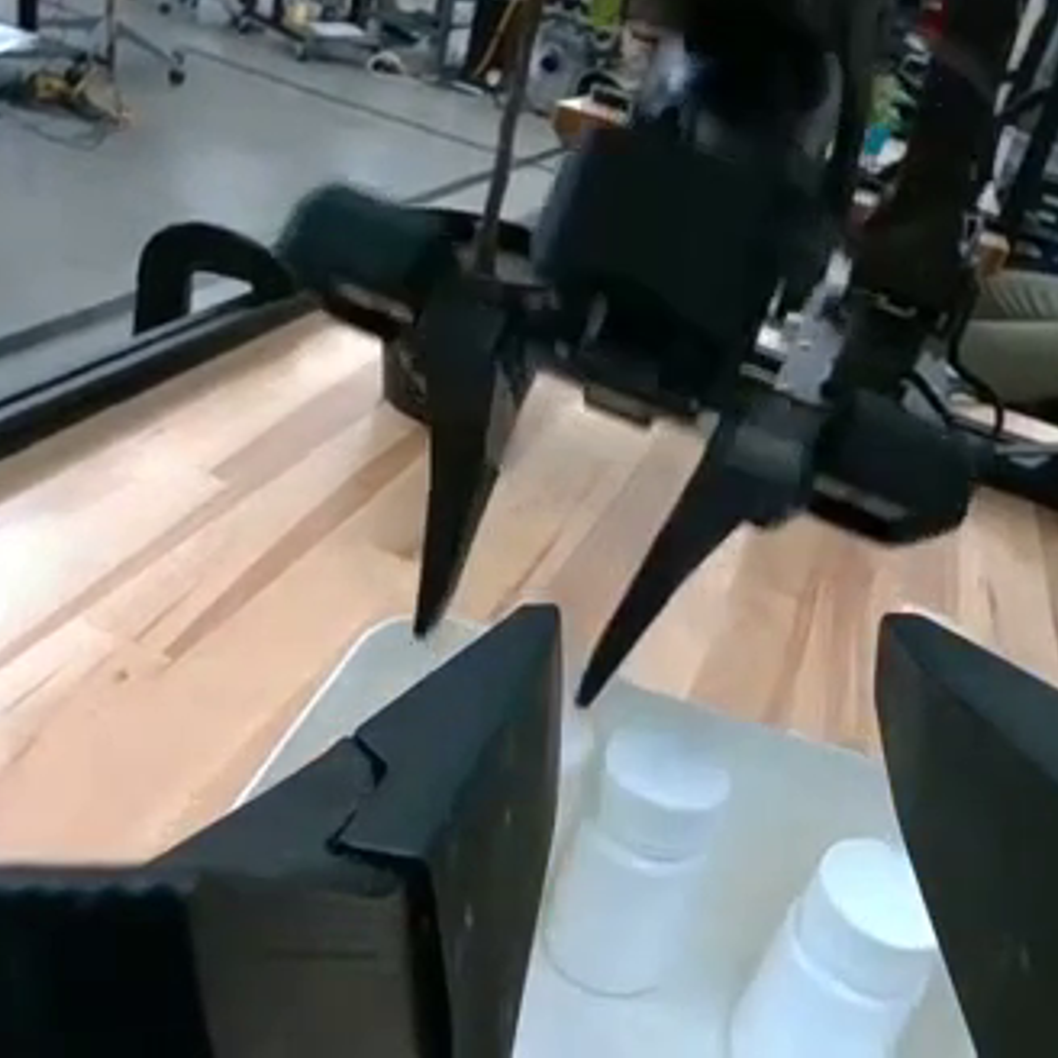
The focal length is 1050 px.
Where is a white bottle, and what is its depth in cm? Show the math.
Pixel: (637, 866)
Opposite edges: (590, 988), (683, 740)
Size in pixels = sqrt((683 - 590)^2 + (988 - 740)^2) = 265 px
True size ≈ 7.8 cm
Distance from the camera = focal length * true size / size in pixels = 1050 * 7.8 / 265 = 30.9 cm
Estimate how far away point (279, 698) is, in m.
0.380
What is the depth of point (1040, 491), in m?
0.725
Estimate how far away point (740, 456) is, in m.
0.264
